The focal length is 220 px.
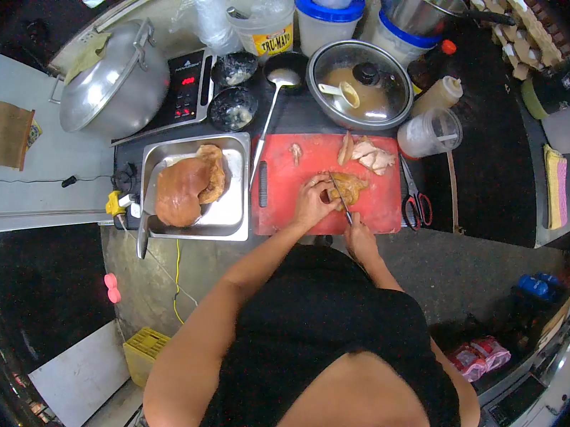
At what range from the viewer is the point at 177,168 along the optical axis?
0.481m

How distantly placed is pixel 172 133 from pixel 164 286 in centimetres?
129.5

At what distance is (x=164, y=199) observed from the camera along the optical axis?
48.4 cm

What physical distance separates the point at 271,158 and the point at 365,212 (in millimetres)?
280

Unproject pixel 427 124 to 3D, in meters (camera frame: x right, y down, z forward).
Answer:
(0.306, -0.195, 0.371)

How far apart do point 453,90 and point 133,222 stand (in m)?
0.929

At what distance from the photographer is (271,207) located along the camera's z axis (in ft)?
1.808

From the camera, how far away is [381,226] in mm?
536

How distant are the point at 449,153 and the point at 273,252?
1.656ft

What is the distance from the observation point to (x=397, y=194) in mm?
534

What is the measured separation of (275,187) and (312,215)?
0.446 ft

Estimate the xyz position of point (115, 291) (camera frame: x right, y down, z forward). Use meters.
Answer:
(-1.516, 0.678, 1.418)

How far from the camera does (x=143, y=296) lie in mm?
1421

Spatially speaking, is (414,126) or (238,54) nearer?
(414,126)

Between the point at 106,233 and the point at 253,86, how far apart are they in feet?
5.923

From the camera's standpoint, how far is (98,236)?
140.6 centimetres

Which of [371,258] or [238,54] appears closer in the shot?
[371,258]

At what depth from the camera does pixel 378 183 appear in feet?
1.756

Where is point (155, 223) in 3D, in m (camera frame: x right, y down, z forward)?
(-0.360, 0.025, 0.532)

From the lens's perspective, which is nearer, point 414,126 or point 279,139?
point 414,126

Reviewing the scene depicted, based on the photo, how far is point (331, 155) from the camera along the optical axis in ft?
1.777
